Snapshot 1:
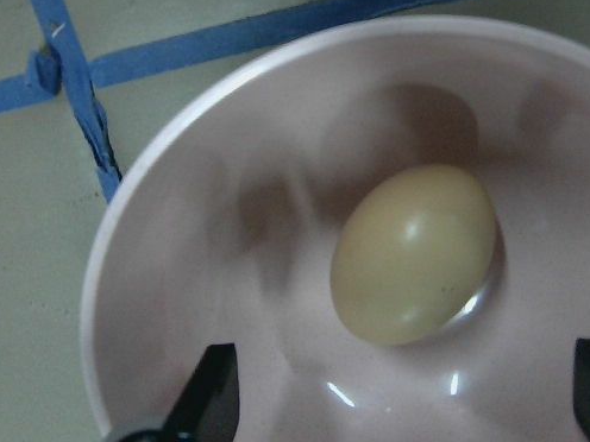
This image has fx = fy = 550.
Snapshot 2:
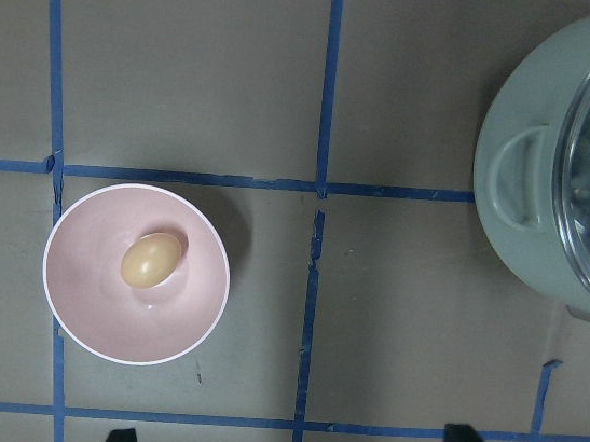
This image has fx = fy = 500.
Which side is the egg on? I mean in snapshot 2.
Left
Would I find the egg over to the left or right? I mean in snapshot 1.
Right
